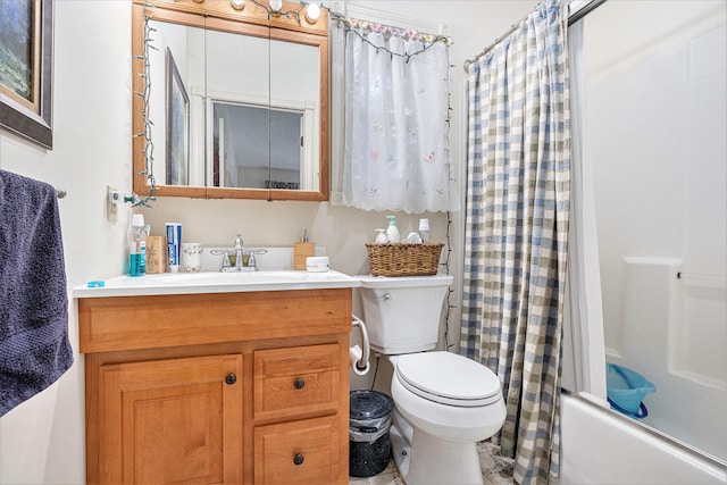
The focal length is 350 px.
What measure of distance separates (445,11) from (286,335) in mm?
1978

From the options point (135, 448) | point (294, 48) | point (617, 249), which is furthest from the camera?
point (617, 249)

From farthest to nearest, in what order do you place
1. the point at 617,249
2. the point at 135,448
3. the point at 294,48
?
the point at 617,249 → the point at 294,48 → the point at 135,448

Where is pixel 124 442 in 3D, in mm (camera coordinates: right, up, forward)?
(-722, -604, 1068)

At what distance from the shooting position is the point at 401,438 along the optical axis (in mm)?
1686

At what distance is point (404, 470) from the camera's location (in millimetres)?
1520

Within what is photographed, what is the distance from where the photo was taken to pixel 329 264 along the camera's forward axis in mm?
1848

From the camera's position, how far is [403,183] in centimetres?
183

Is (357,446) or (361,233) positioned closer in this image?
(357,446)

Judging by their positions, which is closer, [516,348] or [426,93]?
[516,348]

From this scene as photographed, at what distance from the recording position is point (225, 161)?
1622 mm

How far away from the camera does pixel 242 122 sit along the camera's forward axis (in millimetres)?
1641

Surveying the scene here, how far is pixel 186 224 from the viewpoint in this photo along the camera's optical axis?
1.63m

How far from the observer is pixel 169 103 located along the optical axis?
1.55 meters

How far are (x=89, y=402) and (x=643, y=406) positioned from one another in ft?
7.42

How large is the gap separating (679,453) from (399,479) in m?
0.99

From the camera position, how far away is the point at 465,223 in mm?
2002

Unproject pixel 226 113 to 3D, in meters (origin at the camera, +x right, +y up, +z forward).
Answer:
(-0.63, 0.59, 1.62)

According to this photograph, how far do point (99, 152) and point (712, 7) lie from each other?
2680mm

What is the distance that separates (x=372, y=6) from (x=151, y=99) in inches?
47.9

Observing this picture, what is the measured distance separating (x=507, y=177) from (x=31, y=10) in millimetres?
1693

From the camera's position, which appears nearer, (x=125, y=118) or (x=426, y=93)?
(x=125, y=118)

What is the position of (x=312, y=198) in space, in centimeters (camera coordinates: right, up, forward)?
(-25, 22, 172)
